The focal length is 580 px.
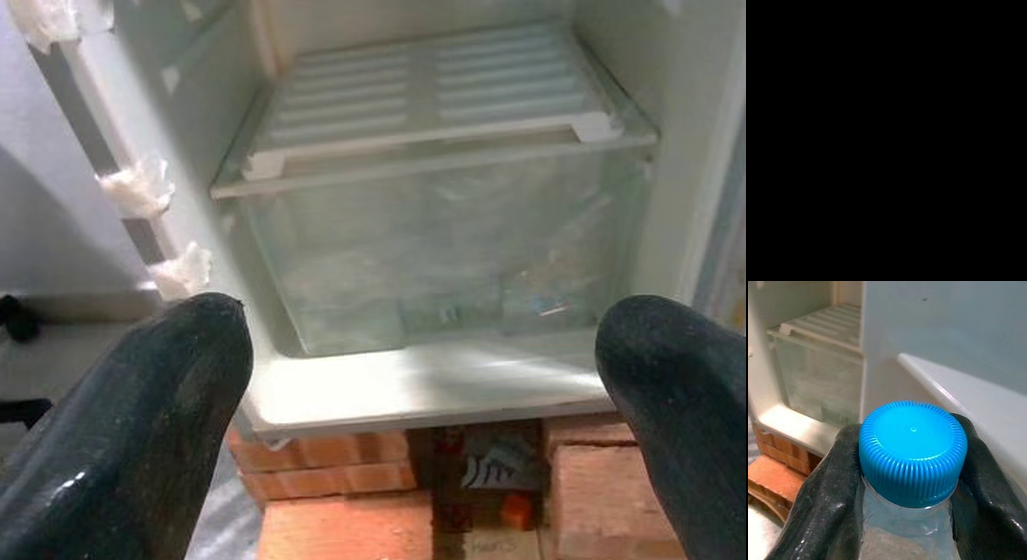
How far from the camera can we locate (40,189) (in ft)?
3.162

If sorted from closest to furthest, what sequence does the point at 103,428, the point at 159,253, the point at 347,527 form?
1. the point at 103,428
2. the point at 159,253
3. the point at 347,527

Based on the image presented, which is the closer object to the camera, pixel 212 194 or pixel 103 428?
pixel 103 428

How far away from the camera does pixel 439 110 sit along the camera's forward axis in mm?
500

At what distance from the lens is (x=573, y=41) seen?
56.8 centimetres

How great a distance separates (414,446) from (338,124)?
38.1 cm

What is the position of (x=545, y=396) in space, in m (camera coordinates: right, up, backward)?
(0.169, -0.114, -0.558)

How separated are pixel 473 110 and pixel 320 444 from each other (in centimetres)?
39.4

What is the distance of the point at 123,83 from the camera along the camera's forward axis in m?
0.389

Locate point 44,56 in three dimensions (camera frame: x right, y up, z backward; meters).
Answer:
(-0.195, 0.132, -0.349)

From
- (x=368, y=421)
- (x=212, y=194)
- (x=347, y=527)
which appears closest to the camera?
(x=212, y=194)

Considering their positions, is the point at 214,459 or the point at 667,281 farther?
the point at 667,281

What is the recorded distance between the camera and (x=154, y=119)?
1.387ft

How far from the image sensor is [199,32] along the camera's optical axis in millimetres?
514

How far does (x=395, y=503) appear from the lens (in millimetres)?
692

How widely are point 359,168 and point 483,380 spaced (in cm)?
25.2

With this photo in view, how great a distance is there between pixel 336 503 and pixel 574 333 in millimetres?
356

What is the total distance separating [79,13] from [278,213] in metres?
0.218

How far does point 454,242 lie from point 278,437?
0.925 ft

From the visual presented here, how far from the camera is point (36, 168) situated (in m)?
0.938

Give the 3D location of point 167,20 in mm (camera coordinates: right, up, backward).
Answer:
(-161, 202, -455)

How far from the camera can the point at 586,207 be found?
50.8cm

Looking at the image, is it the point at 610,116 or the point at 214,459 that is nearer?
the point at 214,459
